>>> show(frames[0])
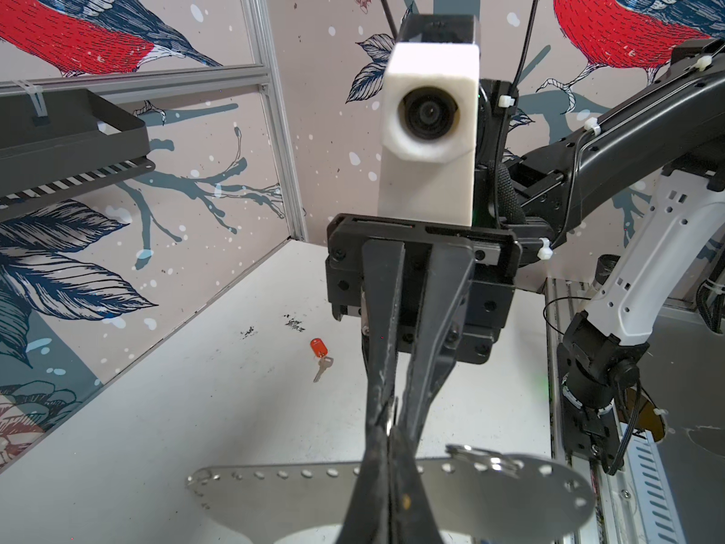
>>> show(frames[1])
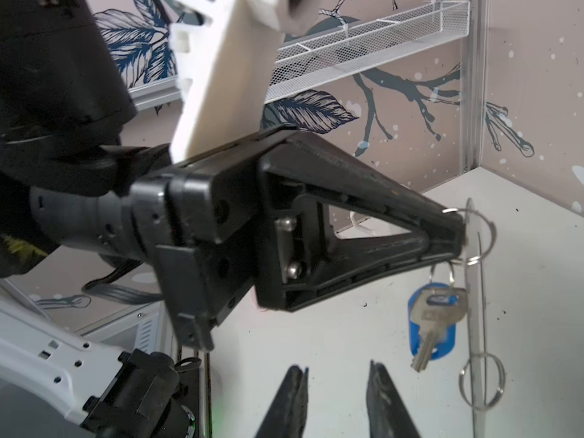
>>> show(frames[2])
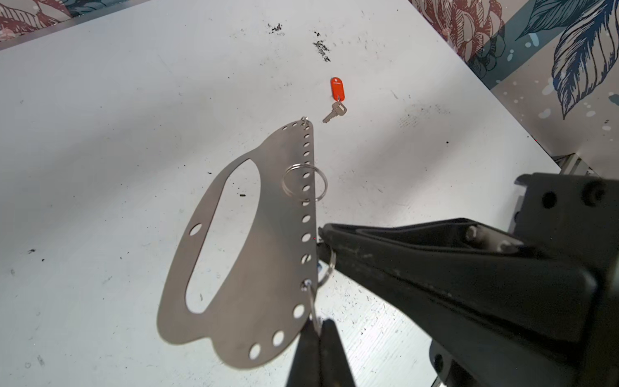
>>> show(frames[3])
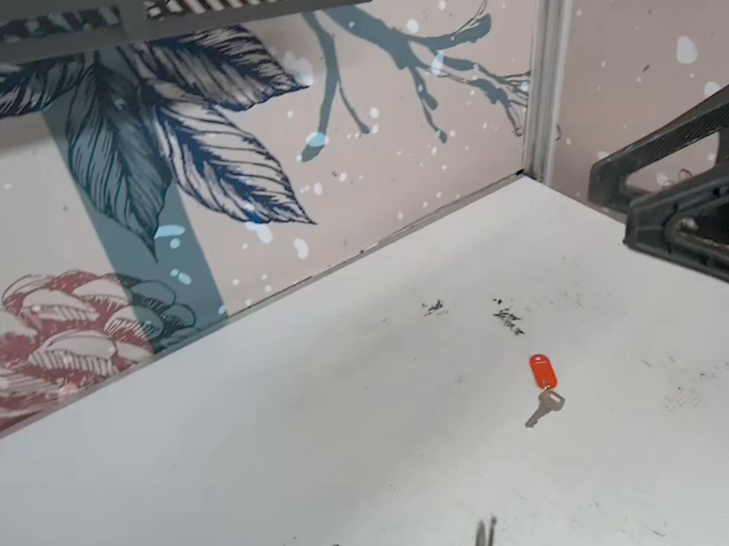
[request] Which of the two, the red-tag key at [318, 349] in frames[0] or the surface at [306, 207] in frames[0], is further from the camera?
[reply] the surface at [306, 207] in frames[0]
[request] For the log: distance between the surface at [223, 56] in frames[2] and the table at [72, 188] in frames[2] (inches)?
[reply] 11.0 inches
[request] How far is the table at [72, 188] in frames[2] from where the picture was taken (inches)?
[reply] 14.1 inches
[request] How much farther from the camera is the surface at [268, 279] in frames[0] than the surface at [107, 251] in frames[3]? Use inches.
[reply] 7.6 inches
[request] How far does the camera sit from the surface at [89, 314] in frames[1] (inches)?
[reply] 27.6 inches
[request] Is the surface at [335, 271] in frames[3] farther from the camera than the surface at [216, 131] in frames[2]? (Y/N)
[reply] Y
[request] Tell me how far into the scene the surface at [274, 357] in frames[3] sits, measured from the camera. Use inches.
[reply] 24.1 inches
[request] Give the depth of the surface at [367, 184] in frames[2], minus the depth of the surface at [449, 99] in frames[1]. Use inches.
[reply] -8.3 inches
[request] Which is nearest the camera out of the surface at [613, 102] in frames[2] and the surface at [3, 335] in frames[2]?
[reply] the surface at [3, 335] in frames[2]
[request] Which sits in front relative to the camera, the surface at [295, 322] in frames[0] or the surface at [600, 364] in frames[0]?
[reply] the surface at [600, 364] in frames[0]
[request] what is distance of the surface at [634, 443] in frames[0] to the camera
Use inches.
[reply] 16.2 inches
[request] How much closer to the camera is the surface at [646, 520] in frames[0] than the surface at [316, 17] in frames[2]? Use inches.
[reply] 7.5 inches
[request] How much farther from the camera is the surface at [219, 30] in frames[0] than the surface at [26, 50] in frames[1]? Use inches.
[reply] 21.0 inches
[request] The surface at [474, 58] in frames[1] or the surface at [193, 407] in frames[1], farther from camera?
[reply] the surface at [474, 58] in frames[1]
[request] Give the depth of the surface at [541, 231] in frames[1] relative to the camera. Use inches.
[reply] 19.3 inches
